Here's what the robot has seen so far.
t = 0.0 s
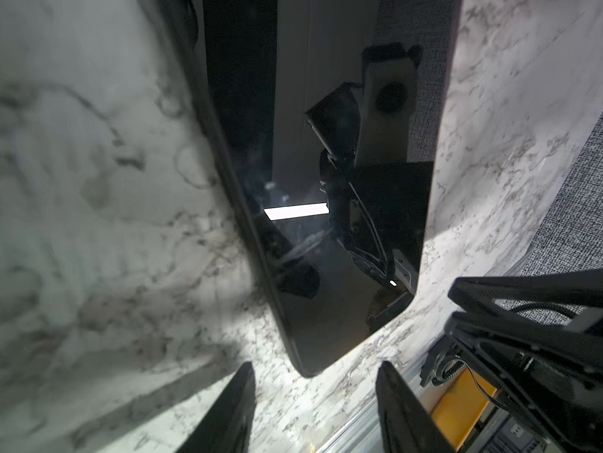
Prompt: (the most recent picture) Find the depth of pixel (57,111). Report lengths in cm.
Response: 4.5 cm.

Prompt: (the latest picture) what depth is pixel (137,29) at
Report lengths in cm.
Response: 4.7 cm.

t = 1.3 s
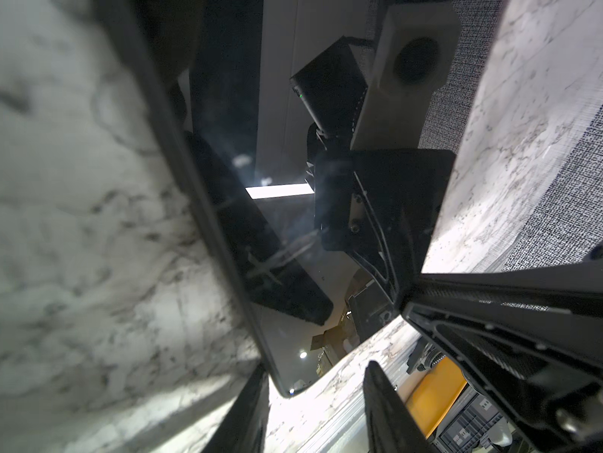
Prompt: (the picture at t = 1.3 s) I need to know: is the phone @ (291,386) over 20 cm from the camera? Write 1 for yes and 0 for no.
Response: 0

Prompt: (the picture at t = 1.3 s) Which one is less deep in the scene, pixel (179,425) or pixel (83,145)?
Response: Pixel (83,145).

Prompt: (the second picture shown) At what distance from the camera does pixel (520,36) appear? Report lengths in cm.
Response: 9.8 cm.

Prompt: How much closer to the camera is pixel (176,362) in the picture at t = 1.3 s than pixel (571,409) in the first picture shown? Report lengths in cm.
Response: 4.1 cm.

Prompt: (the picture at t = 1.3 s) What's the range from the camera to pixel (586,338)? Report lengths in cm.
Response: 7.5 cm.

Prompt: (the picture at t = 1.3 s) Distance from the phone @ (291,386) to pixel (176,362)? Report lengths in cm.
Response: 6.0 cm.

